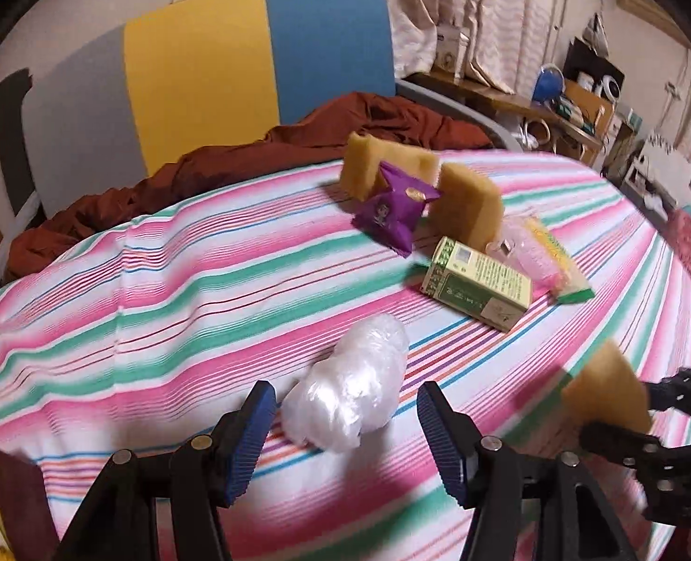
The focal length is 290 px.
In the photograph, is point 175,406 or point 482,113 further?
point 482,113

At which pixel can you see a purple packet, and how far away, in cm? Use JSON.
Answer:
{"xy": [392, 208], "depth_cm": 20.2}

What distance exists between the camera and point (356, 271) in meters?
0.200

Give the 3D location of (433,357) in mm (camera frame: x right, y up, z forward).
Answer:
(51, -44, 159)

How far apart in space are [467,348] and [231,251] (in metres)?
0.178

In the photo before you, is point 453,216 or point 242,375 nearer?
point 242,375

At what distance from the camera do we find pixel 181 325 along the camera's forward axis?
0.164 m

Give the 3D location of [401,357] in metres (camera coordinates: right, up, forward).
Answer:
(0.026, -0.035, 0.128)

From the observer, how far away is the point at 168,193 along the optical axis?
255 millimetres

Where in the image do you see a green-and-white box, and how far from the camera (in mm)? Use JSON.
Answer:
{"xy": [477, 286], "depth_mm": 163}

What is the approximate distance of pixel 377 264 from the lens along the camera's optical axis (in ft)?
0.676

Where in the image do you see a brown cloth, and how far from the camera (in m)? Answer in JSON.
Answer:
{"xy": [305, 135], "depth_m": 0.398}

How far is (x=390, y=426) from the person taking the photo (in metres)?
0.131

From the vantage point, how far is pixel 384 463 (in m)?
0.118

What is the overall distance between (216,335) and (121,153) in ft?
2.337

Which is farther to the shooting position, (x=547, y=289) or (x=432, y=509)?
(x=547, y=289)

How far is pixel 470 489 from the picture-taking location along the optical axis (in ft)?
0.183

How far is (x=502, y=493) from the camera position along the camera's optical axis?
0.047m

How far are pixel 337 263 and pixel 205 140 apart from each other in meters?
0.649

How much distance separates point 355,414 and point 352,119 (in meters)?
0.434

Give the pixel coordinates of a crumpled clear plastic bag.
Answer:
(352,389)
